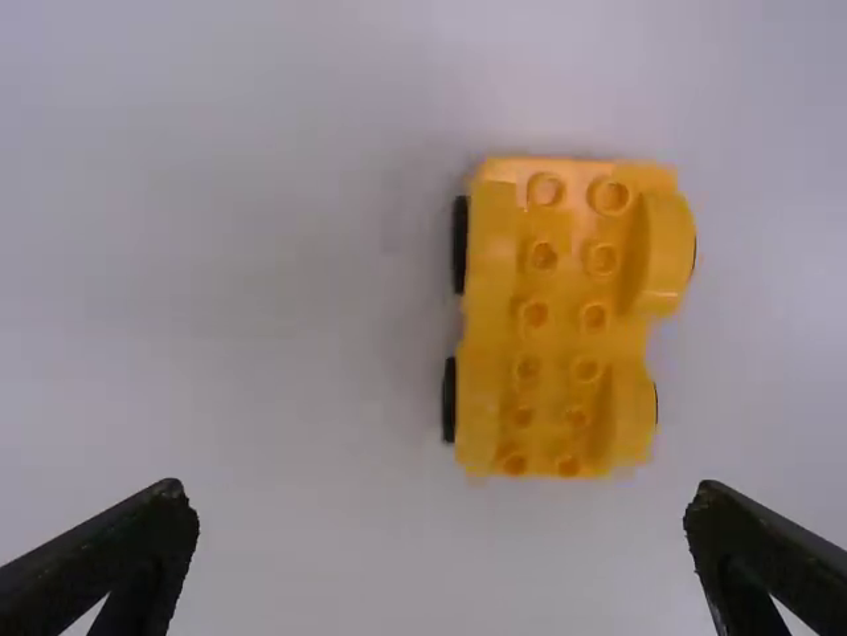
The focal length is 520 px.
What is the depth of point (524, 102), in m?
0.136
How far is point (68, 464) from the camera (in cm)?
17.4
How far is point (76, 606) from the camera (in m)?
0.066
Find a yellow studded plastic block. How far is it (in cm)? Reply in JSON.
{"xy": [584, 245], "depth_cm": 12.8}
